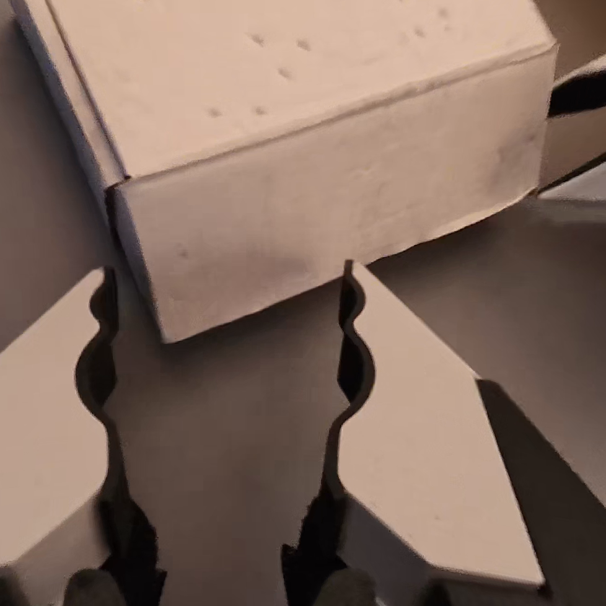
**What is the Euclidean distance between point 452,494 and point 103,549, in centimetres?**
about 5.1 cm

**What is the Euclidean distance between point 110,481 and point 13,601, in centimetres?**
about 1.8 cm

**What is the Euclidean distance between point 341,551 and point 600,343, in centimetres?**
about 19.4 cm

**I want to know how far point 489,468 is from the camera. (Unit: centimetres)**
about 7.9 cm

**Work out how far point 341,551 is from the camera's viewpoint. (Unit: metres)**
about 0.076 m

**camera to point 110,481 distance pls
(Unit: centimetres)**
about 6.9 cm

